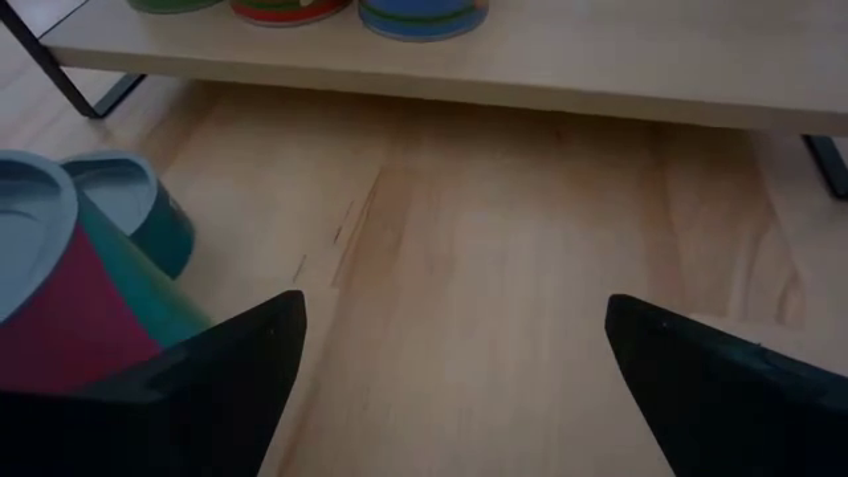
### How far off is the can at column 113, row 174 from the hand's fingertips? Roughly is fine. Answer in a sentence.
The can at column 113, row 174 sits 17 centimetres from the gripper's fingertips.

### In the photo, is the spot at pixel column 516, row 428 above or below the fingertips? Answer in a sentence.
The spot at pixel column 516, row 428 appears below the fingertips in the photo.

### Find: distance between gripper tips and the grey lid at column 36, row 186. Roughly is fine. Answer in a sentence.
Measured from the fingertips, the grey lid at column 36, row 186 is 11 centimetres away.

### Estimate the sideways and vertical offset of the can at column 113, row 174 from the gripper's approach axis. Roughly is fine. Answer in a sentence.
The in-plane displacement from the gripper axis to the can at column 113, row 174 amounts to 14 centimetres left and 2 centimetres up.

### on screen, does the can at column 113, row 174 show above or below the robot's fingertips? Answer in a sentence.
In the photo, the can at column 113, row 174 is above the robot's fingertips.

